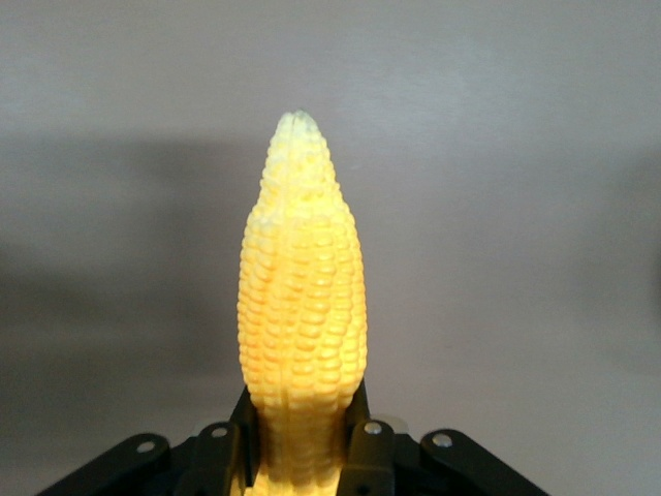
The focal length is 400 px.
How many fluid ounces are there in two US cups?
16 US fluid ounces
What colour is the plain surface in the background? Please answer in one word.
Grey
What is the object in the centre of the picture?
It is an ear of corn.
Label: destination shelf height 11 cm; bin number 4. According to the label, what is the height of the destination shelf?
The destination shelf height is 11 cm.
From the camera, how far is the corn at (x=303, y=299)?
Around 113 mm.
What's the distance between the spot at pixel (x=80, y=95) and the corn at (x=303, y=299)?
Somewhere around 263 mm.
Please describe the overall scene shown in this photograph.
A bright yellow ear of corn with a paler tip stands upright between the black jaws of a gripper. Behind it is a plain grey surface with soft, blurred shadows, and no other items are clearly visible.
